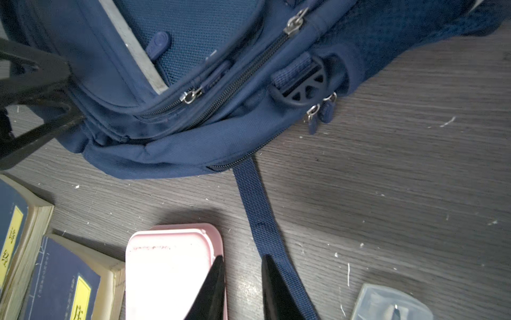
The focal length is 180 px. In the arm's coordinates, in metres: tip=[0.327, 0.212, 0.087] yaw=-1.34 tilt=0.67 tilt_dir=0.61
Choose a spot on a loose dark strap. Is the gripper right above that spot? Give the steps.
Loose dark strap: pixel (260, 221)
Spot straight below the gripper: (270, 234)
Error right in the picture ~ -0.009 m
Error up in the picture ~ 0.009 m
Picture right, in the arm's axes = (cos(yaw), sin(yaw)) = (cos(-1.34), sin(-1.34)) = (0.229, -0.973)
Picture up, in the arm's axes = (-sin(yaw), cos(yaw)) = (0.973, 0.229)
Move = error right * picture right + error up * picture up = -0.009 * (0.229, -0.973) + 0.009 * (0.973, 0.229) = (0.007, 0.011) m
New position = tip + move = (0.327, 0.212) + (0.007, 0.011) = (0.334, 0.223) m
Length of the move = sqrt(0.007**2 + 0.011**2) = 0.013 m
Lined up (within 0.02 m)? 0.013 < 0.02, so yes
